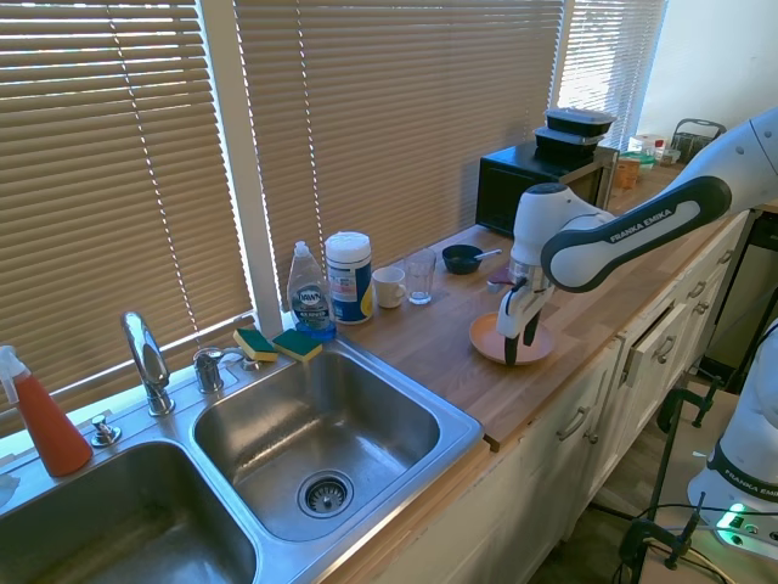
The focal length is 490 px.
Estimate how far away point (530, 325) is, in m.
1.006
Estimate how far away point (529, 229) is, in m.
0.830
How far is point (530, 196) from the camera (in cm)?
81.5
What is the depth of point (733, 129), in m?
0.650
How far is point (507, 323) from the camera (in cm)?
86.7
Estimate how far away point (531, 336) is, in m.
1.015
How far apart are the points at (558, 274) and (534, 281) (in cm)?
12.6
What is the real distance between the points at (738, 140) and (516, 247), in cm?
34.9
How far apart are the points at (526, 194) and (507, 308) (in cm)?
19.8
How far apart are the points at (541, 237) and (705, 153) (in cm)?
25.6
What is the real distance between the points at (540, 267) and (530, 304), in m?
0.083
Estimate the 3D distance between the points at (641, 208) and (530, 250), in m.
0.205
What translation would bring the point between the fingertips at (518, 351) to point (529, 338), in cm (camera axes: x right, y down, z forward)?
2.8, -2.3, 2.0
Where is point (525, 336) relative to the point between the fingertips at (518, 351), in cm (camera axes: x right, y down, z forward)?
2.1, -2.8, 2.4
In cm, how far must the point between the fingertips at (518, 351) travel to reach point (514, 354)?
6.0
